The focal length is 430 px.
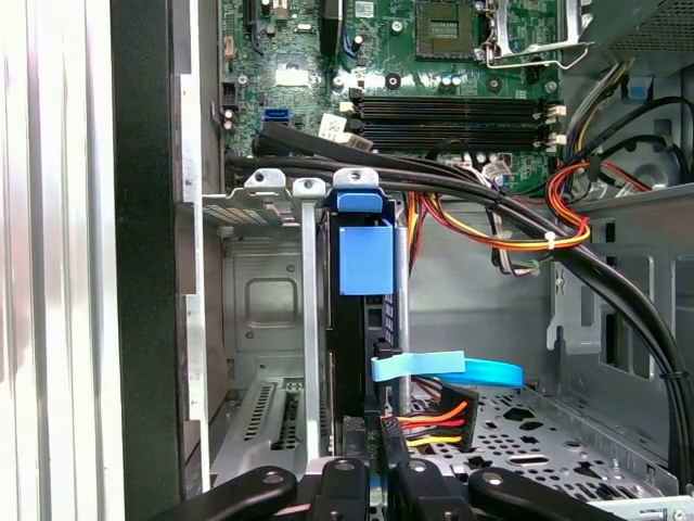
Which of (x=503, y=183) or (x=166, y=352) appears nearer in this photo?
(x=166, y=352)

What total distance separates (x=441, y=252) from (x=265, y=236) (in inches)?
5.28

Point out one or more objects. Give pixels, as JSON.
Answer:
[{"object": "blue flat cable", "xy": [445, 372]}]

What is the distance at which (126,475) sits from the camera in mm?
142

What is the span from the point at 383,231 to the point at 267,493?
0.100 m

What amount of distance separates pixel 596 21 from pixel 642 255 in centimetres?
16.4

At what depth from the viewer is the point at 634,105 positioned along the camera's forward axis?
0.329m

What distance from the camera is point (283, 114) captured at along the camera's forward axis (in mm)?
294

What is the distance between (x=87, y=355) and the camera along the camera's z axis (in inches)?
12.14

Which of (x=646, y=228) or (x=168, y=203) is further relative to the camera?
(x=646, y=228)

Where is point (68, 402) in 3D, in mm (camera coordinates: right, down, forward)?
(-202, 99, 308)

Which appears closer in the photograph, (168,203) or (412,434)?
(168,203)

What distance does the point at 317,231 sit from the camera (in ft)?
0.564

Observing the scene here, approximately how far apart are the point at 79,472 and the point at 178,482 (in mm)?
230

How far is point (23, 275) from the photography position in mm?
304

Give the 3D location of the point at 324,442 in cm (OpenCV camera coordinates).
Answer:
(-0.9, 7.1, 17.1)

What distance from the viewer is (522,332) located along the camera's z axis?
336 millimetres

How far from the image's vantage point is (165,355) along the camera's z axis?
143 millimetres
